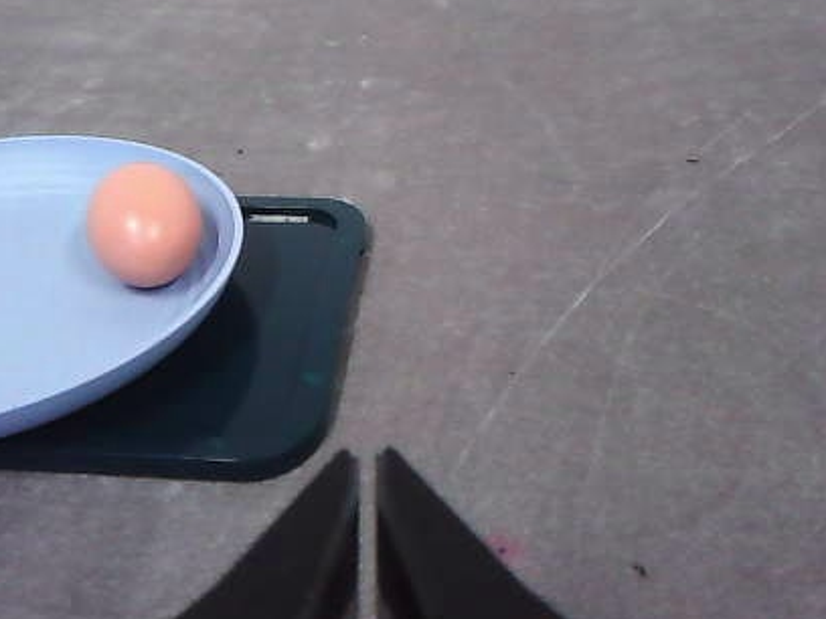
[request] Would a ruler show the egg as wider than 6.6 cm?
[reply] No.
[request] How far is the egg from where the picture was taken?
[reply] Roughly 33.8 cm.
